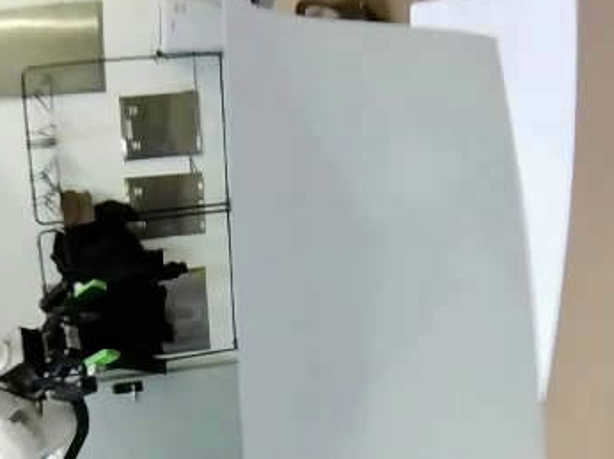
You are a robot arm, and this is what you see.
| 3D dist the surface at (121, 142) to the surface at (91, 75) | 52 centimetres |
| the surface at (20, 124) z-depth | 401 centimetres |
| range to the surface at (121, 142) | 426 centimetres |
